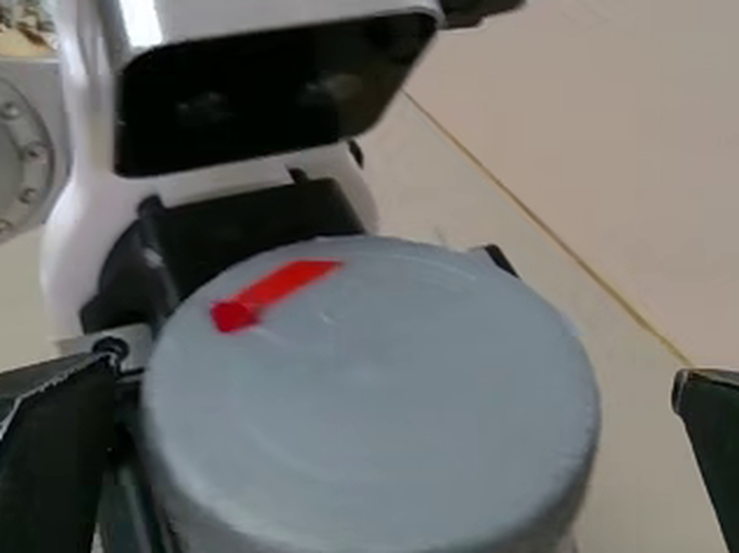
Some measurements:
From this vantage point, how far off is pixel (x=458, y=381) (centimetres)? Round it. 10 centimetres.
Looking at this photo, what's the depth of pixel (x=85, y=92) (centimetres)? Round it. 12 centimetres.
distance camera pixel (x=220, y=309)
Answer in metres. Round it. 0.11 metres.
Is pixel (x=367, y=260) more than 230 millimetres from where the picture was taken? No.
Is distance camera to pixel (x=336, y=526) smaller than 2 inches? No.
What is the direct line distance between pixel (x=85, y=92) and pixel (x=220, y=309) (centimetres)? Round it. 4 centimetres.
